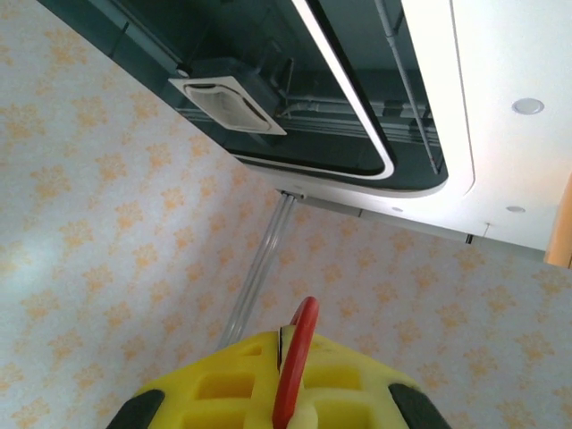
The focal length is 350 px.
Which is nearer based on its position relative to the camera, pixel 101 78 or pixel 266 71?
pixel 101 78

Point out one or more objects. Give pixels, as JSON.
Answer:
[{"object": "red cable", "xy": [307, 312]}]

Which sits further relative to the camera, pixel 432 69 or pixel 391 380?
pixel 432 69

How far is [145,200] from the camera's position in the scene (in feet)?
2.184

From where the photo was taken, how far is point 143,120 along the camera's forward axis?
2.046 ft

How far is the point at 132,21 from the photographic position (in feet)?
10.858

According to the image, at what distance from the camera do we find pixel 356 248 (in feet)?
2.835

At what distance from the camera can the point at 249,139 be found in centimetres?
430.7

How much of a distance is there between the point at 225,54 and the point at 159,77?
79.8 cm

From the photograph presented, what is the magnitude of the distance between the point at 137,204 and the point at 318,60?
288.4 centimetres

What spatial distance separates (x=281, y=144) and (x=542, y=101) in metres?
2.609

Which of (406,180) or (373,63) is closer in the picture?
(373,63)

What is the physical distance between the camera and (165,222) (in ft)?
2.346

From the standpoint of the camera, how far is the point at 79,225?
580 millimetres

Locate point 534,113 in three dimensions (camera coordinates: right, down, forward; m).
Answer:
(1.338, -0.538, 1.845)

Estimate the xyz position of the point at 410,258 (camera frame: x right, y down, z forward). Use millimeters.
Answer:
(290, 98, 789)

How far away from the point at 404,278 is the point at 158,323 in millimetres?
549

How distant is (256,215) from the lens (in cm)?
93.0
